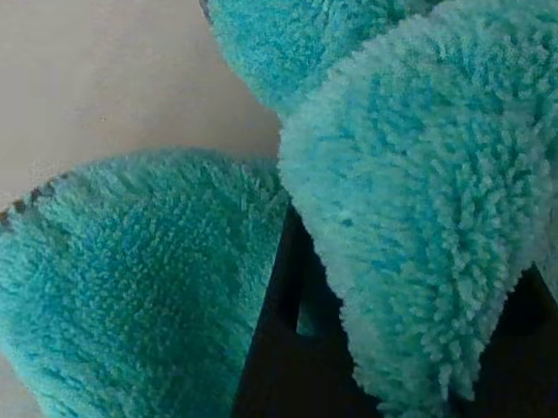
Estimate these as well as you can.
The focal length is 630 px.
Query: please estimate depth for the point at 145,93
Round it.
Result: 0.14 m.
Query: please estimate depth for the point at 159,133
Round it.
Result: 0.14 m.
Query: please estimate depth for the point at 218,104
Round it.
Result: 0.14 m.
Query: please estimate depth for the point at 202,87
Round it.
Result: 0.14 m.
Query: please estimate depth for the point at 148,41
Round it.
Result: 0.14 m.
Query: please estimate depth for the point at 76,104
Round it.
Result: 0.14 m.
